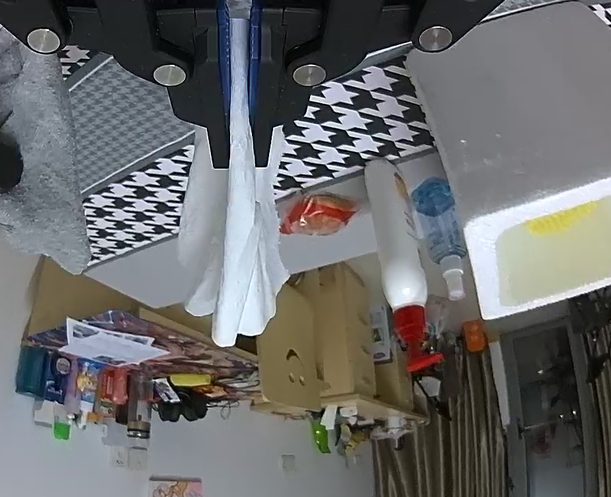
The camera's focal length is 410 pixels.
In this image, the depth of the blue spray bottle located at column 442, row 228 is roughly 0.400 m.
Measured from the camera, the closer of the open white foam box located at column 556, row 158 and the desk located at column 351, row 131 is the open white foam box.
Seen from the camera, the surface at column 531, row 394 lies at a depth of 3.172 m.
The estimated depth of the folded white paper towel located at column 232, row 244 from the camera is 0.123 m.
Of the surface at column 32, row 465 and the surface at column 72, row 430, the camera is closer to the surface at column 32, row 465.
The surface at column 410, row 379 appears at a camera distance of 2.838 m.
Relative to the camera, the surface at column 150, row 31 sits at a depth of 0.064 m.
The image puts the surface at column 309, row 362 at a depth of 1.331 m.
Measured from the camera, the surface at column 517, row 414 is 3.134 m away.
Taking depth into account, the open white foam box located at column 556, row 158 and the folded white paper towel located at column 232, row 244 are 0.180 m apart.
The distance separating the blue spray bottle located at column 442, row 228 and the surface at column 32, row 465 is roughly 1.233 m.
